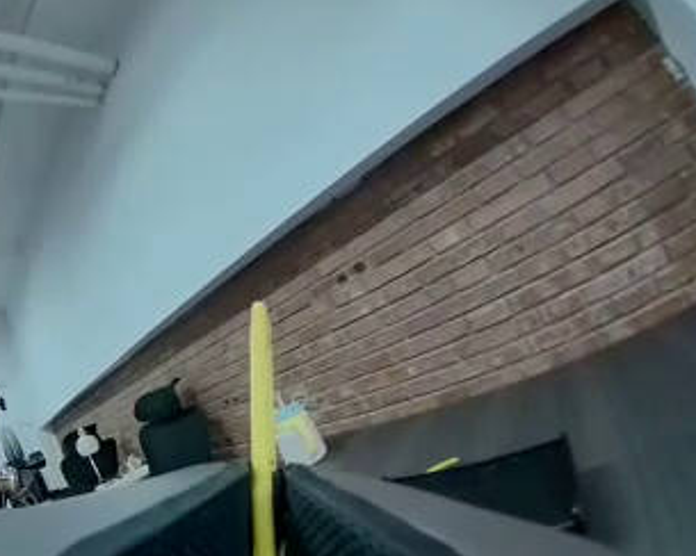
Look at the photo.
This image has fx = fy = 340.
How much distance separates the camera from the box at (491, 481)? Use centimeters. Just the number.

33.8

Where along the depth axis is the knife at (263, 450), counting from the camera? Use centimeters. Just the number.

10.2

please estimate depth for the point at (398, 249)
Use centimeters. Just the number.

102.5

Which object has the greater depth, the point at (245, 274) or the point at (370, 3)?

point at (245, 274)

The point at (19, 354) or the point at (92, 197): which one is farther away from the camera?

point at (19, 354)

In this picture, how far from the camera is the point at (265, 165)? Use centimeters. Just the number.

104.8

